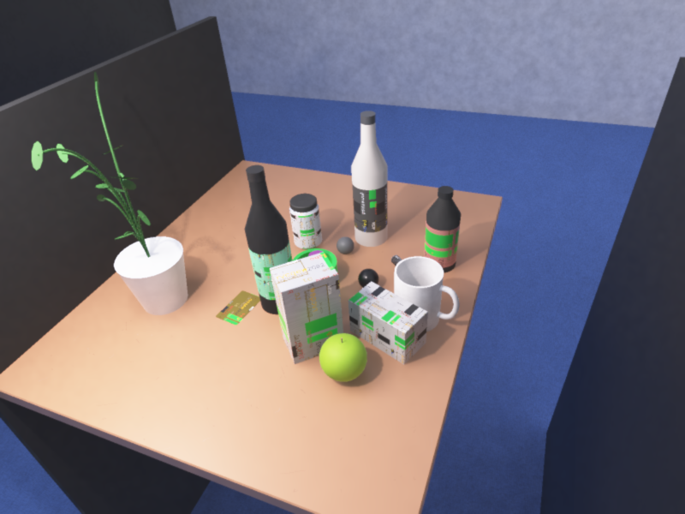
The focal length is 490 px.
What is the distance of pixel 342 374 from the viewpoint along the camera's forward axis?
2.598 feet

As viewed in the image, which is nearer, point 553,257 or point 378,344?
point 378,344

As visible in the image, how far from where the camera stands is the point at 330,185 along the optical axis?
1353mm

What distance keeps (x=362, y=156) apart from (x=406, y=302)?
32.8cm

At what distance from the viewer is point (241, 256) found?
112.3 cm

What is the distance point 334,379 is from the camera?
0.81 m

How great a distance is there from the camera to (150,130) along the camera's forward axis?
112.2cm

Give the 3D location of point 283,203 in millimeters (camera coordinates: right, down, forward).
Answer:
(-155, -141, 1293)

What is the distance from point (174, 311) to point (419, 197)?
2.192ft

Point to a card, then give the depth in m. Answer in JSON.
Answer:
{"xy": [238, 307], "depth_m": 0.988}

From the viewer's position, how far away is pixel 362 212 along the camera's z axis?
107.1cm

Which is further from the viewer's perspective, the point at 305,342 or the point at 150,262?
the point at 150,262

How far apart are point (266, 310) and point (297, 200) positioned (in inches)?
10.28

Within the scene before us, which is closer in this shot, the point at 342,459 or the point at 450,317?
the point at 342,459

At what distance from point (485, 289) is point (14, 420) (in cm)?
194.6

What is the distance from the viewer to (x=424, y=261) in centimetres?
90.5

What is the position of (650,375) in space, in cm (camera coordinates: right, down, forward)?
(47.4, 18.2, 75.3)

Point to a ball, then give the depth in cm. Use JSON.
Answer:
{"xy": [367, 277], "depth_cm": 98.3}

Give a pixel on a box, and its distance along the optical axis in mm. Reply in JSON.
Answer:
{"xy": [307, 304], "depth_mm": 796}

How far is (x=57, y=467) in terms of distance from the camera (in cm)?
105.3

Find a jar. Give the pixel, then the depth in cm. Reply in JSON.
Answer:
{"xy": [306, 221], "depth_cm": 107.5}
